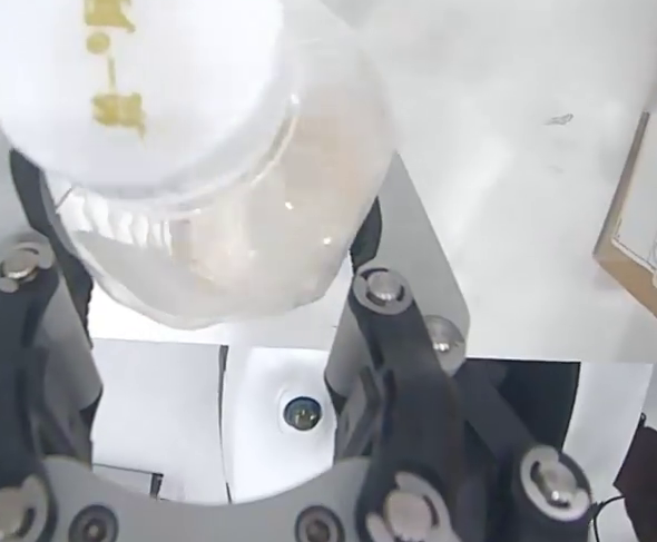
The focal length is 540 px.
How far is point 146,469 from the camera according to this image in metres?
1.27

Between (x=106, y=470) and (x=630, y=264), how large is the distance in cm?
125.3

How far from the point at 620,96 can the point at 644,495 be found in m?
1.13

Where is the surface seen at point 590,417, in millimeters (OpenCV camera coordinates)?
(338, 187, 820)

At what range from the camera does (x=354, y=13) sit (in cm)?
22.1

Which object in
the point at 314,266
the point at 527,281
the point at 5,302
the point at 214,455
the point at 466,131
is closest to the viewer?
the point at 5,302

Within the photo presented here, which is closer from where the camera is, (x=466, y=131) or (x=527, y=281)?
(x=466, y=131)

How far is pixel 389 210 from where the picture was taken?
113 mm

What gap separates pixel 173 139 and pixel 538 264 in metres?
0.29

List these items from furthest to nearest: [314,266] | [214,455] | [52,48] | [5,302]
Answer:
[214,455], [314,266], [5,302], [52,48]

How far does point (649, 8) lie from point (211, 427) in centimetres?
116.6

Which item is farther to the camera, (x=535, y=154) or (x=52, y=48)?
(x=535, y=154)

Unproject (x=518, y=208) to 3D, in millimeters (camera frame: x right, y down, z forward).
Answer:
(96, -33, 296)

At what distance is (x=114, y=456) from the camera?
1.24 meters

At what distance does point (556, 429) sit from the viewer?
805 mm

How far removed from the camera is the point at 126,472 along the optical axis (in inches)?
50.04

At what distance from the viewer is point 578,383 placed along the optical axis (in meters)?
0.79

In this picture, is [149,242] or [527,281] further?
[527,281]

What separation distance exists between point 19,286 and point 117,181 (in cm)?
3.5

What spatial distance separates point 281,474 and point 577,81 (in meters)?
0.70

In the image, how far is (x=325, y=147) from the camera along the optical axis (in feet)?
0.31

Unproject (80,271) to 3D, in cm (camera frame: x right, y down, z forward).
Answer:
(-4.5, 0.1, 9.4)

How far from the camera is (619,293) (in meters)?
0.34
